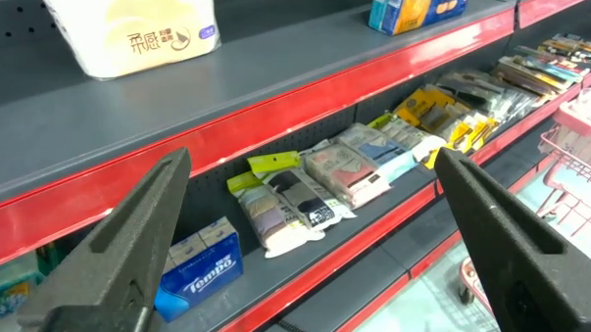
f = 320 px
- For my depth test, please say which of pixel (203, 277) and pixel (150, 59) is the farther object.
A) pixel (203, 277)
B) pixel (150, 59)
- A
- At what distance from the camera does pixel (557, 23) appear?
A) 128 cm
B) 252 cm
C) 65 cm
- A
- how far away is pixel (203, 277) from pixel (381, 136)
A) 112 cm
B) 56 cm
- B
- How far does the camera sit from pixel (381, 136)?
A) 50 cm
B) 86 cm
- B
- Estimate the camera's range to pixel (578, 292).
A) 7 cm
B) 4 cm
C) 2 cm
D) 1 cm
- A
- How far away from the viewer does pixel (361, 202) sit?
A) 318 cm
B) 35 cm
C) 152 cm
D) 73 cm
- D
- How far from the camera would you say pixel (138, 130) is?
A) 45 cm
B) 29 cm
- B
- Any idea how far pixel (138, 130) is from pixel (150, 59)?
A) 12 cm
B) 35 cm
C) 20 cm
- A
